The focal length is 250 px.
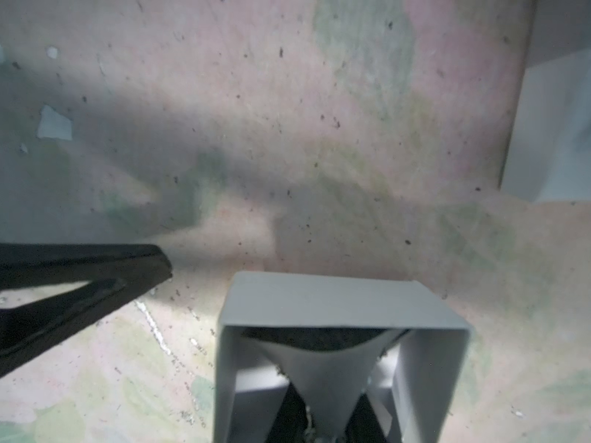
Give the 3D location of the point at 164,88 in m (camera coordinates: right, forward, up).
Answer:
(-0.049, 0.101, 0.047)

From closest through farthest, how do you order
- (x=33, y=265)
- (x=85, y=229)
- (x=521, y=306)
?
1. (x=33, y=265)
2. (x=521, y=306)
3. (x=85, y=229)

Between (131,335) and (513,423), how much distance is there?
0.200 meters

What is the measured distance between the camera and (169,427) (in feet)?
0.497

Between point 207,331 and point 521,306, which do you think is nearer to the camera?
point 521,306

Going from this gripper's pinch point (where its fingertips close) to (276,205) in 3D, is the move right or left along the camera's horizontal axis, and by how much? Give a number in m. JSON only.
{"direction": "left", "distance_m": 0.018}

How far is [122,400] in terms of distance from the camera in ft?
0.497

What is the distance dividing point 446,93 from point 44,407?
0.868 feet

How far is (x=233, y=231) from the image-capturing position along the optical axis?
111 mm

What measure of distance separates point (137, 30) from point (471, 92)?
0.121 metres

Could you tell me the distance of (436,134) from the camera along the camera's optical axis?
0.087 m

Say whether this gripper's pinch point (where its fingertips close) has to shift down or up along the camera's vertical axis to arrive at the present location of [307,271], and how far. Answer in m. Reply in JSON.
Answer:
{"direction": "up", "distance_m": 0.032}

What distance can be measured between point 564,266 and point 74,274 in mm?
175

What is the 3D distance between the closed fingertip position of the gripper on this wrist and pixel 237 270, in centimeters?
5.3

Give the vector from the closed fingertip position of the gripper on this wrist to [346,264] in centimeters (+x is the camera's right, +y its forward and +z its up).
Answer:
(1.2, 1.3, 3.6)

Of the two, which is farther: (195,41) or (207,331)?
(207,331)

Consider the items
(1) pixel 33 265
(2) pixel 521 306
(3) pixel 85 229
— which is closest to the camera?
(1) pixel 33 265

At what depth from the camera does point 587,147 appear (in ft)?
0.211

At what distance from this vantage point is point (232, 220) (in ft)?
0.361

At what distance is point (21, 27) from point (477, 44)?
0.163 metres

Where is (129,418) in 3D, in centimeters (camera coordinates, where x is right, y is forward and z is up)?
(-9.8, 15.5, -10.9)

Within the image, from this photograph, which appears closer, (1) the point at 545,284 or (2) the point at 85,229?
(1) the point at 545,284

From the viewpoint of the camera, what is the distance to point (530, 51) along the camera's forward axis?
0.248 feet

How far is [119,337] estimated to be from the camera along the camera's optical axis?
138mm

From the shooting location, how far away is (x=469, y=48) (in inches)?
3.13

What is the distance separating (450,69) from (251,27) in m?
0.070

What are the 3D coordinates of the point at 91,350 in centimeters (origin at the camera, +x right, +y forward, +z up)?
(-11.0, 14.5, -6.6)
